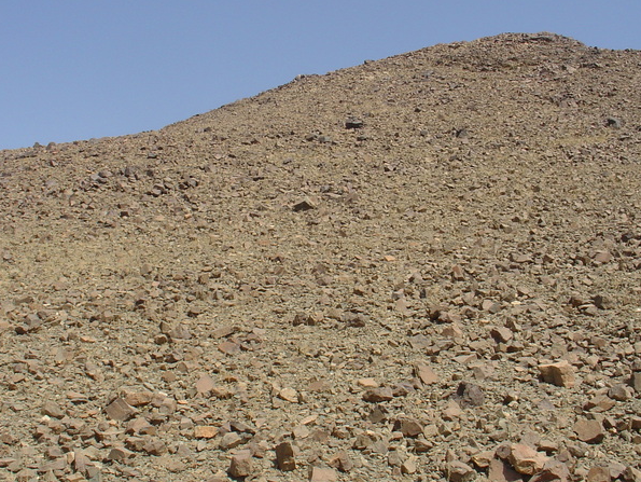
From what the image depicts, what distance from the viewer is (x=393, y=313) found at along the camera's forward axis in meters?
7.84

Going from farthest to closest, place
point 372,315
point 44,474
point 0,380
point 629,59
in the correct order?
point 629,59 > point 372,315 > point 0,380 > point 44,474

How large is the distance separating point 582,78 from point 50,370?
1455cm

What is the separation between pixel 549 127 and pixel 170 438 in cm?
1075

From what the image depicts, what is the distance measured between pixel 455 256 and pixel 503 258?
0.59 meters

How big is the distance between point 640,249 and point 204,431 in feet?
18.9

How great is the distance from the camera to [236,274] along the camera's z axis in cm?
881

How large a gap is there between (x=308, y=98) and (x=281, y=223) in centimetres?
775

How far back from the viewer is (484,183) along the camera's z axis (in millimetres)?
11592

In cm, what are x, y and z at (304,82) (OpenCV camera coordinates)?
(-45, -436, 1970)

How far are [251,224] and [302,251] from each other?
1268mm

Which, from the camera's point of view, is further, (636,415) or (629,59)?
(629,59)

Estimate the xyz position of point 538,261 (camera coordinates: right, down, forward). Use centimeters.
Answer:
(264, 24, 882)

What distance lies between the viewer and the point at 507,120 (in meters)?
14.7

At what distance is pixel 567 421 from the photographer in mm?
5927

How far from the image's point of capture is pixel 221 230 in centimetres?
1030

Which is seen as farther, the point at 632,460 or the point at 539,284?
the point at 539,284

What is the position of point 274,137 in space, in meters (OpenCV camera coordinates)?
(-0.93, -2.08, 14.36)

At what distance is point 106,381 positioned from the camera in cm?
669

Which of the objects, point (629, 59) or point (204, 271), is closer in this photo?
point (204, 271)

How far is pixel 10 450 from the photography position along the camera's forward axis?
568cm

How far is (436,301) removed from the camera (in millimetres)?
8043

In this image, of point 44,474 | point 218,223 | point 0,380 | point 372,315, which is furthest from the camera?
point 218,223
